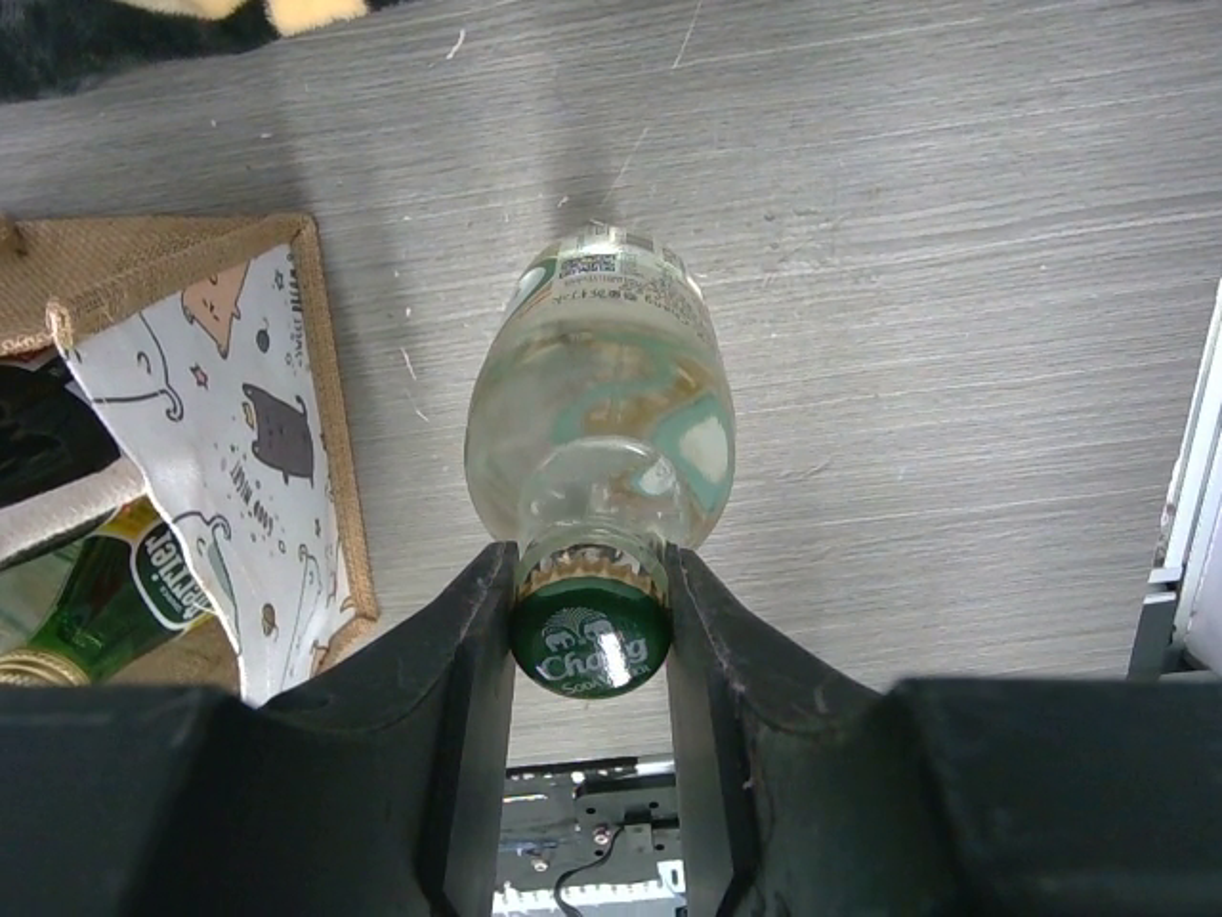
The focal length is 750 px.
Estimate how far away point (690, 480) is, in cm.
16.7
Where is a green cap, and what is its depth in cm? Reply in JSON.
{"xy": [587, 635], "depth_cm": 11.8}
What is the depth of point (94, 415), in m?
0.21
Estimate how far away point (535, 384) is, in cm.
16.4
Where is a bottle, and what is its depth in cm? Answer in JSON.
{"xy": [600, 425], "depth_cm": 15.6}
